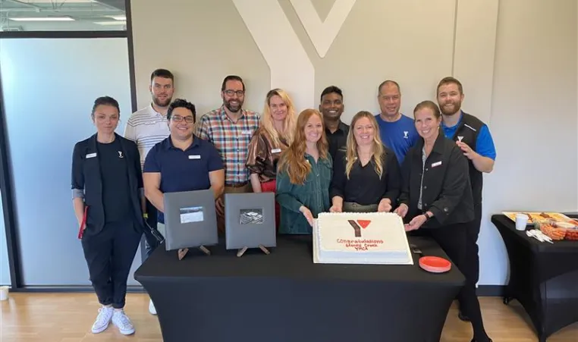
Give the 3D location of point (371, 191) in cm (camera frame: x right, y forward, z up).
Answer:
(48, 227, -12)

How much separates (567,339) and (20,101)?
4.36m

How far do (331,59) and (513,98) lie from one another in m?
1.43

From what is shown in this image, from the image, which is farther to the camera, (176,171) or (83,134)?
(83,134)

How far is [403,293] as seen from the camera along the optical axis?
165 cm

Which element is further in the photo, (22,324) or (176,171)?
(22,324)

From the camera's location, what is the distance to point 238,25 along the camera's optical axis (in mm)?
2990

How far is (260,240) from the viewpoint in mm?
1877

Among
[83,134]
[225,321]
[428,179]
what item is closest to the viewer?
[225,321]

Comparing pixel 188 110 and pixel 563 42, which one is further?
pixel 563 42

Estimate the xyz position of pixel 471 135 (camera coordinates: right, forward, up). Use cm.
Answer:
(123, 261, 24)

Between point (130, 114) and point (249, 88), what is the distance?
1.00 metres

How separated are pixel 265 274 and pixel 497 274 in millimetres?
2400

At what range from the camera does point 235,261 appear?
182 centimetres

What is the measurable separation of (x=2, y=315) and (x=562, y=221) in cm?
411

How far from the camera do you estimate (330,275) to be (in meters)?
1.67

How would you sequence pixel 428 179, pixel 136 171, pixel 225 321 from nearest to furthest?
pixel 225 321
pixel 428 179
pixel 136 171

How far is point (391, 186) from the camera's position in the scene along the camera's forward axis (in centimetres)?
231

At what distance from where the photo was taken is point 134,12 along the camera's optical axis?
2.99m

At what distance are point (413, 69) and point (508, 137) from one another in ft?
3.03

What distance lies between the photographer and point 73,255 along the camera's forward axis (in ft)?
10.9

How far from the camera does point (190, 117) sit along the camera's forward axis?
7.77ft

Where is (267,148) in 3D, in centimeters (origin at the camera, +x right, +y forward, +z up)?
(-15, 264, 15)
